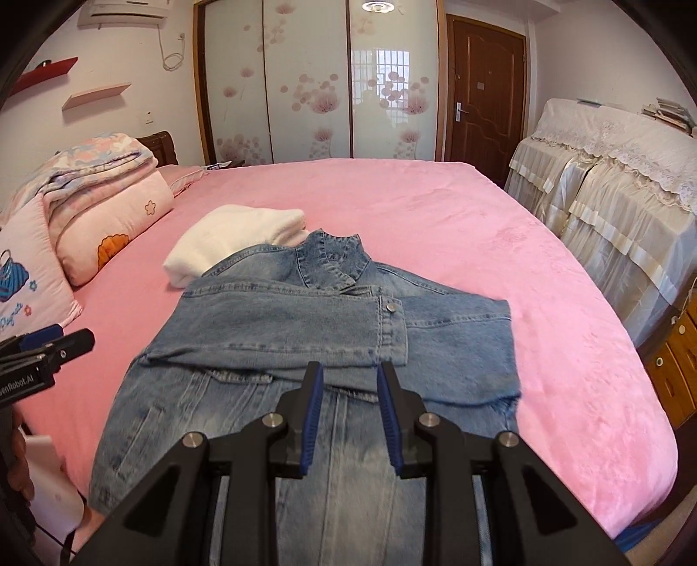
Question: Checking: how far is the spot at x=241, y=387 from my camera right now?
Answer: 31.7 cm

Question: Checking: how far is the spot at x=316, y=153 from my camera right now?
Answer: 198.4 cm

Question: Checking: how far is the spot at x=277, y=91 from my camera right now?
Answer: 162.2 cm

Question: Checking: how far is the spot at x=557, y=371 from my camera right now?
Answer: 29.9 cm

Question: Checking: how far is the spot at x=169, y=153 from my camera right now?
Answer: 136.0 cm

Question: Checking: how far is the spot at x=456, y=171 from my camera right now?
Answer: 117.3 cm

